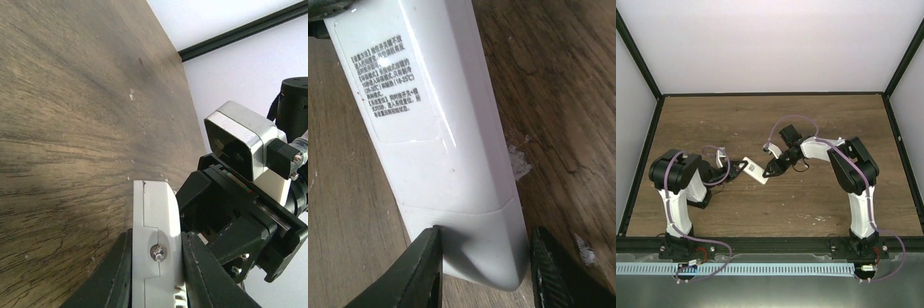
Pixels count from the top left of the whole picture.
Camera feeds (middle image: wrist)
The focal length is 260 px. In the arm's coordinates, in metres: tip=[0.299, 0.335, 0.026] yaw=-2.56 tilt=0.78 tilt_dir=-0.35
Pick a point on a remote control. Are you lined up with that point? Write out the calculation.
Remote control: pixel (435, 122)
Spot straight below the gripper: (497, 242)
Error right in the picture ≈ -0.005 m
Error up in the picture ≈ 0.039 m
Picture right, in the arm's axes = (cos(yaw), sin(yaw)) = (cos(-2.56), sin(-2.56)) = (-0.836, -0.549)
Picture up, in the arm's axes = (-sin(yaw), cos(yaw)) = (0.549, -0.836)
Move = error right * picture right + error up * picture up = -0.005 * (-0.836, -0.549) + 0.039 * (0.549, -0.836) = (0.026, -0.030) m
Goal = tip + move = (0.299, 0.335) + (0.026, -0.030) = (0.325, 0.305) m
Distance to move = sqrt(0.026^2 + (-0.030)^2) = 0.040 m
Lined up (within 0.02 m)? 0.040 >= 0.02, so no
